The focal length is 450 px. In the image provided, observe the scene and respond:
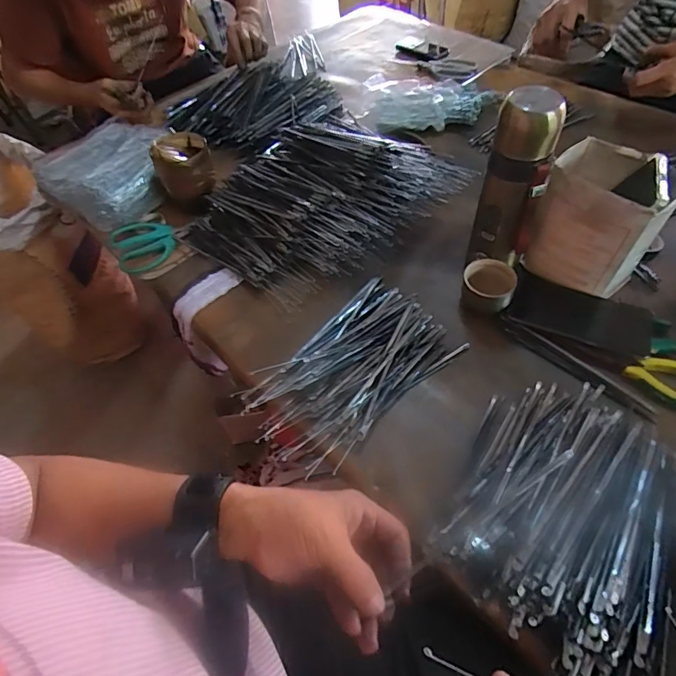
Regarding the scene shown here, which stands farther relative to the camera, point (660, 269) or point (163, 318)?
point (163, 318)

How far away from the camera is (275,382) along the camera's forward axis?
1.760ft

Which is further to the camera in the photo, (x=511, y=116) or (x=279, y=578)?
(x=511, y=116)

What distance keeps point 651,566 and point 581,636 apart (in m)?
0.089

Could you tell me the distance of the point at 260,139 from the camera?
80.6cm

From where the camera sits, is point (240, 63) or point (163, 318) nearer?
point (240, 63)

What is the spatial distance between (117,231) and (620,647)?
768 millimetres

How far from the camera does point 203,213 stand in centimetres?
72.1

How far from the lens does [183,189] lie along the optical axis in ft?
2.302

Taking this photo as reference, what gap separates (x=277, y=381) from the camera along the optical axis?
0.536 meters

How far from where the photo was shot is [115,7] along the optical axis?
873mm

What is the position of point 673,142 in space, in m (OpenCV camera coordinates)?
(0.580, -0.338, 0.758)

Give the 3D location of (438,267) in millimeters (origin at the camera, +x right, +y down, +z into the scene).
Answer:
(144, -103, 641)

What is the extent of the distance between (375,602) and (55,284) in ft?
3.803

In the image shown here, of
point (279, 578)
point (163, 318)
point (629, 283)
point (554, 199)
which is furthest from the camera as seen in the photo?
point (163, 318)

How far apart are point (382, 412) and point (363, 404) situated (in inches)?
0.98

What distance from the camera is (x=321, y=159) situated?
661 mm

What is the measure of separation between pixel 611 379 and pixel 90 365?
1332mm

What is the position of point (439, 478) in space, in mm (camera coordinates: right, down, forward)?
(105, 143, 466)

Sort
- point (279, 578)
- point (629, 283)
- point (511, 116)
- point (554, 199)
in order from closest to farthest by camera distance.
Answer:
point (279, 578) → point (511, 116) → point (554, 199) → point (629, 283)

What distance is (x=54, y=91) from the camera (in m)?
0.886

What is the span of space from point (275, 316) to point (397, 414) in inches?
8.38

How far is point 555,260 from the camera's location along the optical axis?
0.567 m
